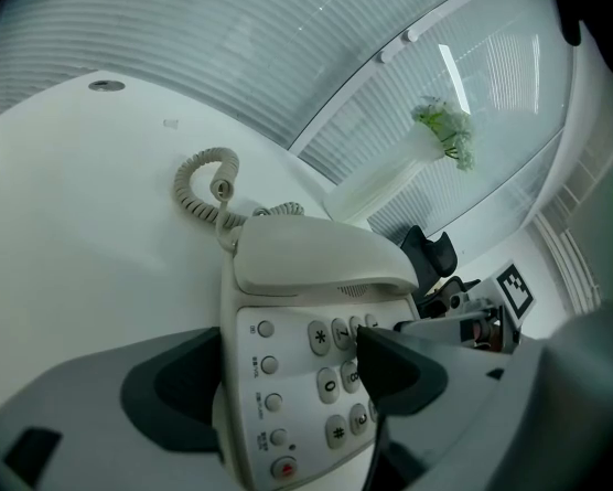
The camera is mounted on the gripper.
Checking: how far is point (423, 326) from my camera right now? Reply in plain English.
Answer:
The range from the camera to point (423, 326) is 0.123 metres.
Point to the keypad, then give the depth in metres. Answer "NOT_FOUND" if you can't see it.
Answer:
(336, 359), 0.100 metres
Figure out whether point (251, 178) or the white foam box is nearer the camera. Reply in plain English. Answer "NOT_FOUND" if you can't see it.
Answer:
NOT_FOUND
How distant is point (189, 222) from point (262, 123)? Reply in plain English.
Answer:
From point (262, 123) to point (189, 222) it is 0.341 metres.
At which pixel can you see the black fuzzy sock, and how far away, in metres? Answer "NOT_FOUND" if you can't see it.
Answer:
NOT_FOUND
